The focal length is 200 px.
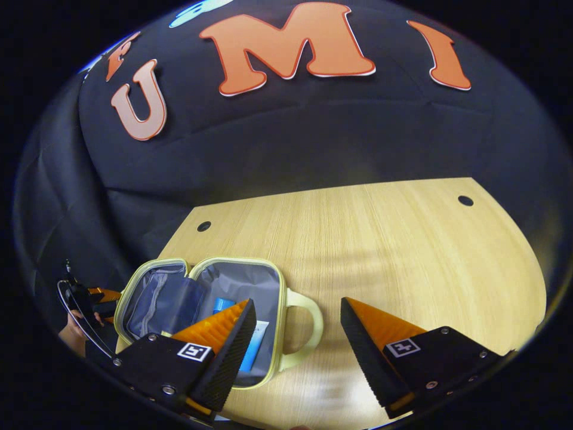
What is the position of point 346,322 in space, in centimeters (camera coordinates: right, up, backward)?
(4.6, -9.4, -12.1)

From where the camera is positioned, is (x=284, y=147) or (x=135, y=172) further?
(x=135, y=172)

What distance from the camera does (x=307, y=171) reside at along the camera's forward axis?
516 mm

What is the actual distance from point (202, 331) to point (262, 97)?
0.458 m

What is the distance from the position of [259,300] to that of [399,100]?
1.854 ft

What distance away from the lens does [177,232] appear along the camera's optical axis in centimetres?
59.5

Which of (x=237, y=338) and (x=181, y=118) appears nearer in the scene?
(x=237, y=338)

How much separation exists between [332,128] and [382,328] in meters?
0.437

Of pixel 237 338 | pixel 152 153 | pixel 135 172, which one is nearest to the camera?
pixel 237 338

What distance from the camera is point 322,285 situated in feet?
1.095

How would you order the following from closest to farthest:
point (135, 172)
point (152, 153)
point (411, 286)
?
point (411, 286) < point (152, 153) < point (135, 172)

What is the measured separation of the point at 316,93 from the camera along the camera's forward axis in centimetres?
32.8

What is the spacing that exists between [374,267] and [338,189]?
0.307 meters

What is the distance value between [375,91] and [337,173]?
10.93 inches

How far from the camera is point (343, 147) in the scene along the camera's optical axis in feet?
1.422

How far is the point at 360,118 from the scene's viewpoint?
0.360 meters

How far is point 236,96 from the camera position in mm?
348

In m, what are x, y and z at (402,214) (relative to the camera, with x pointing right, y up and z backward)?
(0.291, 0.005, -0.420)

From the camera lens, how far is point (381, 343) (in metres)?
0.070

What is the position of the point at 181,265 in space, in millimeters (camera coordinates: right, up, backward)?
(-242, -128, -376)

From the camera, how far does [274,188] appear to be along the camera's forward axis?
0.580 meters

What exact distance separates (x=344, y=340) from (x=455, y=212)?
0.456 metres
